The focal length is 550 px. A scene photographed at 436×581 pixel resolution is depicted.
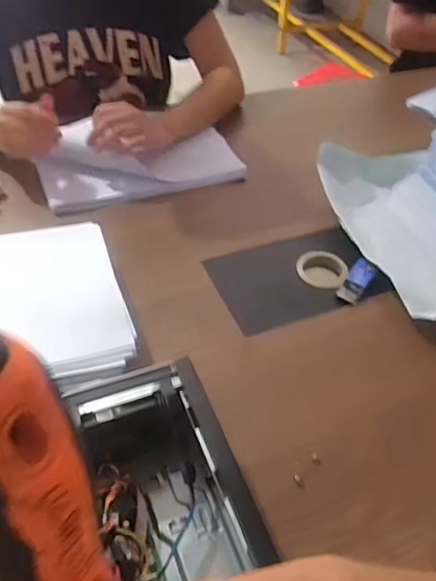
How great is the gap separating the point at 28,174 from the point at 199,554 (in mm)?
629

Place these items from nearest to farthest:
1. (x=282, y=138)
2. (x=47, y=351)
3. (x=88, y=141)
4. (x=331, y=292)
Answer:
(x=47, y=351), (x=331, y=292), (x=88, y=141), (x=282, y=138)

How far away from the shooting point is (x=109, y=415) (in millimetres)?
484

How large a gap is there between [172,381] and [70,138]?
0.49 meters

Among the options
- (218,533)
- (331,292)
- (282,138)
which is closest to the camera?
(218,533)

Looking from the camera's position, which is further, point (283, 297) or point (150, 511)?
point (283, 297)

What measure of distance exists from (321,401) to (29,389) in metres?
0.52

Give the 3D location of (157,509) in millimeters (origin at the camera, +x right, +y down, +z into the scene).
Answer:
(-55, 203, 506)

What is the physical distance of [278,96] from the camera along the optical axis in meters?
1.19

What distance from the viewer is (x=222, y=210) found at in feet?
2.81

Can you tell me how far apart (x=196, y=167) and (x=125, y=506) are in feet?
1.81

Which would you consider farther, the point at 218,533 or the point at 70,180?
the point at 70,180

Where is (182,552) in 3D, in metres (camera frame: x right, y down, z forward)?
(-0.030, 0.231, 0.476)

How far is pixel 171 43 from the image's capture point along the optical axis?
3.470 feet

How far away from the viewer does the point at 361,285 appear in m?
0.71

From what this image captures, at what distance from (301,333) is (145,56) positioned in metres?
0.66

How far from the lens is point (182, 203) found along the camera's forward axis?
0.88 m

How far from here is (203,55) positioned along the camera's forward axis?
106.7 centimetres

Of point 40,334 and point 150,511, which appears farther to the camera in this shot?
point 40,334

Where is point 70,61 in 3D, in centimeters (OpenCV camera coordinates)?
(-25.4, -40.2, 104.7)

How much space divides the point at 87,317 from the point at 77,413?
159 millimetres

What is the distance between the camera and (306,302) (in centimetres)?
71.6

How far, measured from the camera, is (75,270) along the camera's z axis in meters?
0.66
